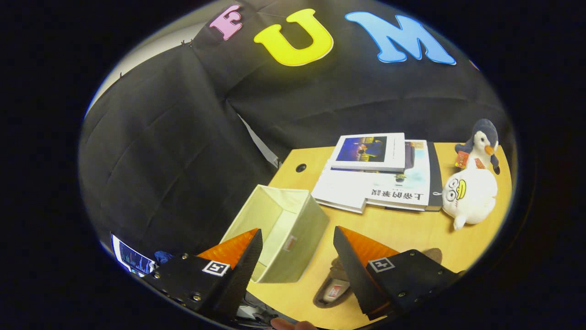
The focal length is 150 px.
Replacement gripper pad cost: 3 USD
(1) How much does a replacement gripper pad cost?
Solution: A replacement gripper pad costs 3 USD.
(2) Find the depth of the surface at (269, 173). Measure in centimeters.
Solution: 113.4 cm
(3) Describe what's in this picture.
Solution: A fisheye view past two gripper jaws shows a wooden tabletop with a fabric bin, some books and two plush toys, with colourful letters on a dark cloth behind.
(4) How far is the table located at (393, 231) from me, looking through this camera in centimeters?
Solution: 29.4 cm
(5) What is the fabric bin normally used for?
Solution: Storing things
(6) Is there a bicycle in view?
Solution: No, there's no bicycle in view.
